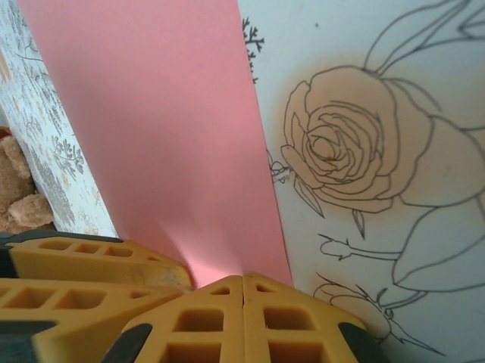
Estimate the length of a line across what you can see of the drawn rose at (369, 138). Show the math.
Real span ≈ 3.1 cm
Edges: (282, 147), (458, 129)
Apparent span = √((458 − 282)² + (147 − 129)²) = 177 px
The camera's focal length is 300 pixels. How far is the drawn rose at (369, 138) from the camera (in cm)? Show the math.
Depth = focal length × real span / apparent span = 300 × 3.1 / 177 = 5.3 cm
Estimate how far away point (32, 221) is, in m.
0.44
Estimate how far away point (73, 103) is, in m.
0.14
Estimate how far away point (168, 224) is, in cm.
11.5
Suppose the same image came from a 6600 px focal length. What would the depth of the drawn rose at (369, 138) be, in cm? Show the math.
Depth = focal length × real span / apparent span = 6600 × 3.1 / 177 = 115.6 cm
